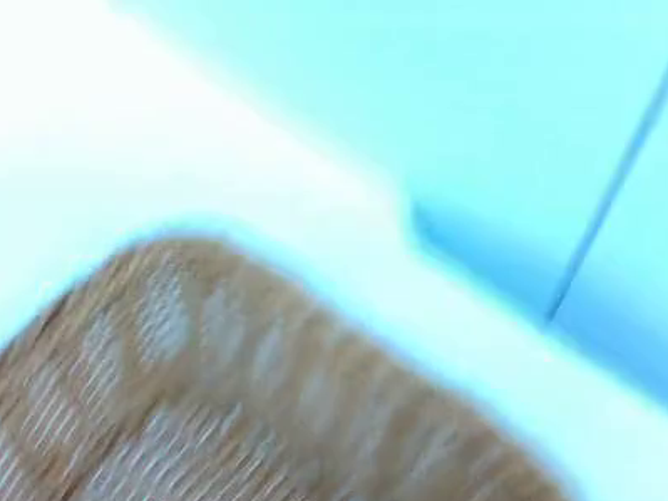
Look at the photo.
Query: Can you tell how far the spot at column 424, row 183 is from the camera in centimetres? Answer in JSON.
Result: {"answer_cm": 69.8}
Query: How far is the basket seen at column 243, row 464 from the spot at column 645, row 496 in centimetres? Answer in JSON.
Result: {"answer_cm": 23.5}
Query: From the camera, how far is the spot at column 272, row 444 in centimetres? Answer in JSON.
Result: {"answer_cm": 59.7}
Query: From where this photo was taken, how far away is the spot at column 173, row 414 in centimetres? Answer in JSON.
Result: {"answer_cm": 60.4}
Query: Give an estimate of the distance between the spot at column 173, row 414 and the spot at column 337, row 416. [centimetres] Answer in JSON.
Result: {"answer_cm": 12.0}
Query: Need depth of the basket seen at column 243, row 464 from the camera. [centimetres] Answer in JSON.
Result: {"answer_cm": 58.9}
Query: Please tell me the depth of the spot at column 427, row 377 as seen from the camera. [centimetres] Answer in JSON.
Result: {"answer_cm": 48.3}
Query: Judging from the image, how far is the spot at column 427, row 377 from the spot at column 424, row 183 in centimetres? Answer in JSON.
Result: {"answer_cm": 24.0}
